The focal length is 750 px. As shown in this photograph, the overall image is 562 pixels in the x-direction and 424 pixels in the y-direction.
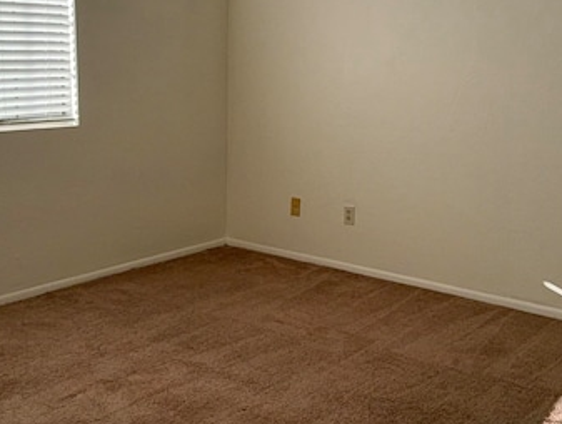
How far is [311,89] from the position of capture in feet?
13.8

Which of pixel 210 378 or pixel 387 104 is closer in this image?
pixel 210 378

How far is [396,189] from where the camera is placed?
3.98 metres

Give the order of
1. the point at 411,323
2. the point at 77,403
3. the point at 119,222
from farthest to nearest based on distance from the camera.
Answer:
the point at 119,222 > the point at 411,323 > the point at 77,403

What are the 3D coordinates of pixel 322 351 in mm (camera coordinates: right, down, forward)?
(167, 564, 3085)

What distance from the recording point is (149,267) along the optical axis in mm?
4207

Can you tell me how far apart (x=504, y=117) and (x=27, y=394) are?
95.2 inches

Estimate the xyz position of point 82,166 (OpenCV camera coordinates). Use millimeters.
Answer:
(-1030, -239, 3816)

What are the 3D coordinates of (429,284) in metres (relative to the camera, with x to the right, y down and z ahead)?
(0.77, 0.37, 3.93)

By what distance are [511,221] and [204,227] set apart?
6.10ft

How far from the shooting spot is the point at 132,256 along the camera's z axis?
13.7 ft

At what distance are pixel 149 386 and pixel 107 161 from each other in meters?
1.59

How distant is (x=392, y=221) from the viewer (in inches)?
158

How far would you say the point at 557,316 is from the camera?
3533 millimetres

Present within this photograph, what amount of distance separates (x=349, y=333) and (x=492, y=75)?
4.57ft

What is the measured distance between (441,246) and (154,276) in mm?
1525

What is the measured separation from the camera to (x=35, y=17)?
352 centimetres

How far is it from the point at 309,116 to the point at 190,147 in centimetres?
74

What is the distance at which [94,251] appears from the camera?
13.0 feet

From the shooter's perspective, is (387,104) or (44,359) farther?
(387,104)

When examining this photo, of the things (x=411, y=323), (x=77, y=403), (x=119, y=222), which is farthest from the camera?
(x=119, y=222)

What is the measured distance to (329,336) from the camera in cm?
325

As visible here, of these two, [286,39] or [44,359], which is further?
[286,39]
